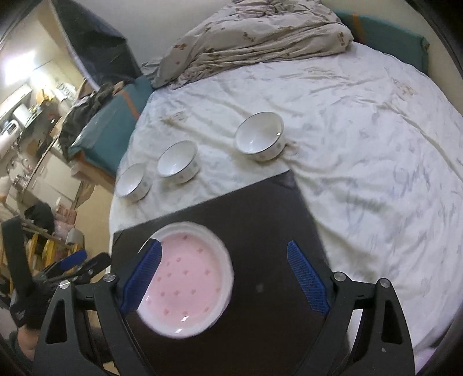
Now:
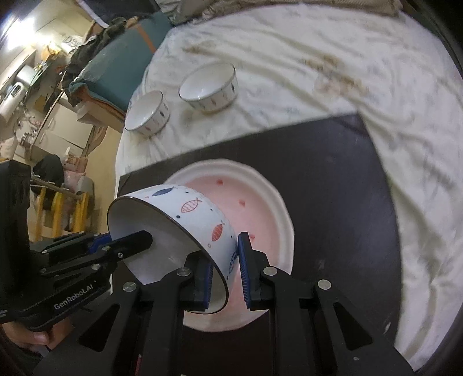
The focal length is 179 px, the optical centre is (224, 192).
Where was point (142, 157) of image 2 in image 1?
[131, 218]
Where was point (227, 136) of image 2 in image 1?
[192, 202]
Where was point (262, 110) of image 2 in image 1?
[217, 180]
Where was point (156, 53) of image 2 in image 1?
[139, 119]
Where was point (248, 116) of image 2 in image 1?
[207, 186]
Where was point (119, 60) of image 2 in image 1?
[108, 127]
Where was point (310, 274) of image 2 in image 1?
[253, 296]
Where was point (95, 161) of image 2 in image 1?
[85, 215]
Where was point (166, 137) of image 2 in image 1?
[149, 203]
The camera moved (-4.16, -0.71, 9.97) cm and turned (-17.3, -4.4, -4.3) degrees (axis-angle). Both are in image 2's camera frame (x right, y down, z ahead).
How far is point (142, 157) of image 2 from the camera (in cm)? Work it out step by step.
In image 1: (131, 218)
Lens distortion: too large to triangulate
Depth ≈ 35.1 cm
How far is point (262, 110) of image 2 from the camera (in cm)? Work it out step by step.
In image 1: (217, 180)
Lens distortion: too large to triangulate
Depth ≈ 26.3 cm
